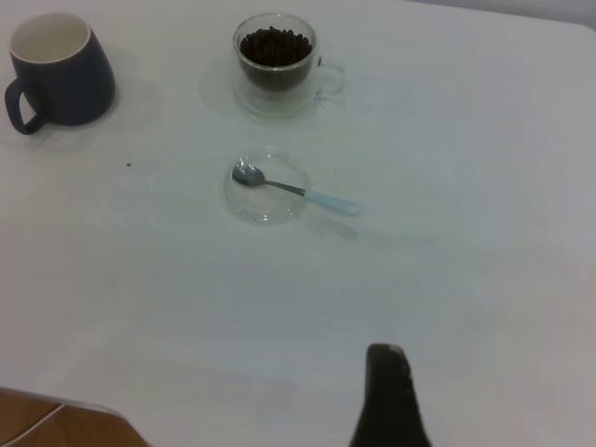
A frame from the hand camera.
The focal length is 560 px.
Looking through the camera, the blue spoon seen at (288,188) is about 57.3 cm away.
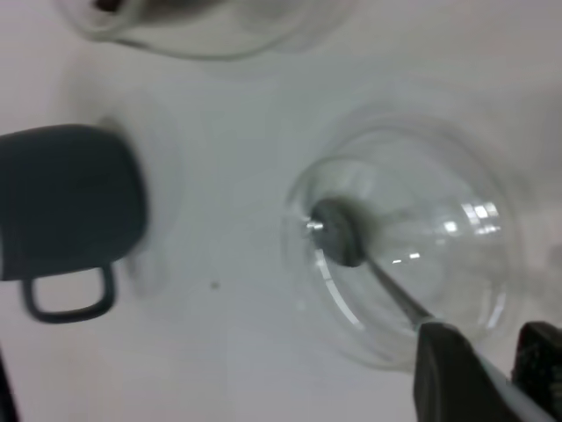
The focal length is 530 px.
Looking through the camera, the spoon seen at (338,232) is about 21.0 cm away.
